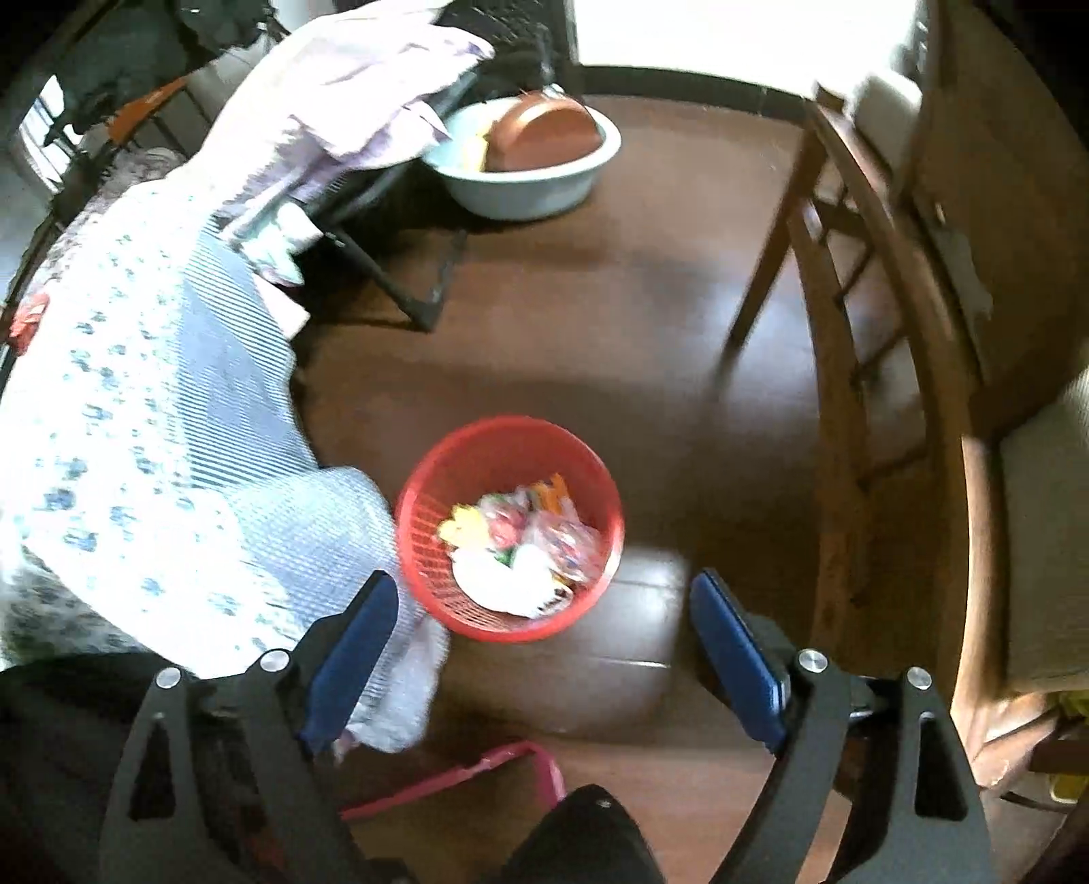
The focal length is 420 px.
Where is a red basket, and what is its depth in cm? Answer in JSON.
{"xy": [504, 452], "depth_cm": 43.9}
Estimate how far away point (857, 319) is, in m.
0.256
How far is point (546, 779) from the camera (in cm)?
36.3
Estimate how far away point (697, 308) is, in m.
0.637
